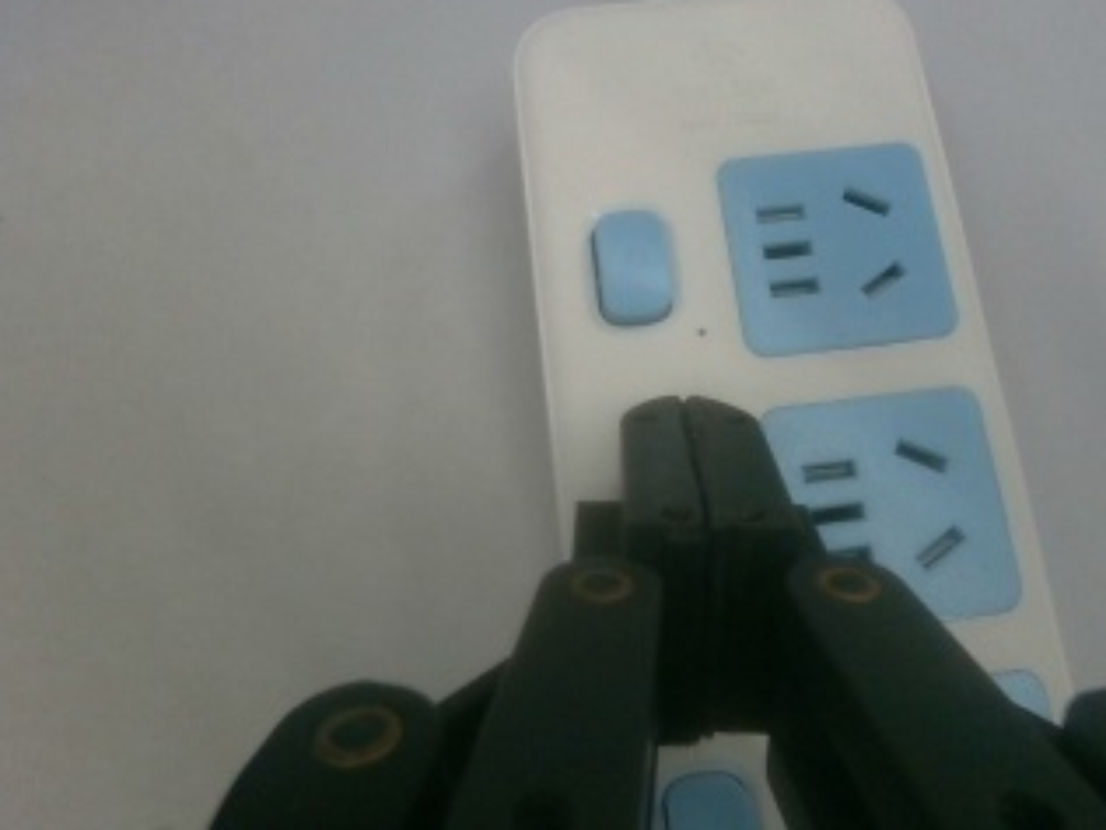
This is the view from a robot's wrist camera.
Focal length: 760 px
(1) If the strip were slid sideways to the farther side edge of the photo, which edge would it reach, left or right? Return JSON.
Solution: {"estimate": "left"}
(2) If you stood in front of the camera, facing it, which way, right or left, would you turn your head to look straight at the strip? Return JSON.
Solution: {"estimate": "left"}
